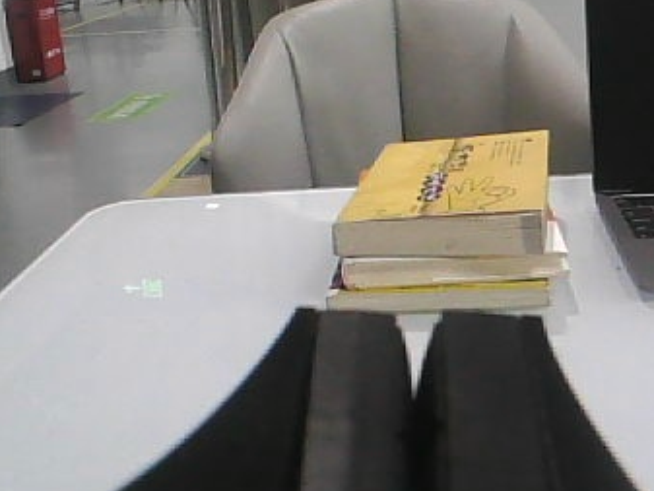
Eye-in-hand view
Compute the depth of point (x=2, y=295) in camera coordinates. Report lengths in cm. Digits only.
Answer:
74.1
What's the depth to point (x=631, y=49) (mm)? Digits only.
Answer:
779
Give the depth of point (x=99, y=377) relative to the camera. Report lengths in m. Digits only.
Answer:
0.606
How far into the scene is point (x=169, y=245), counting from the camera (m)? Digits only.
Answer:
0.814
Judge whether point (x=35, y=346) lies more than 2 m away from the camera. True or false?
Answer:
False.
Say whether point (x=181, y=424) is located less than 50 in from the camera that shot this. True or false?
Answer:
True.
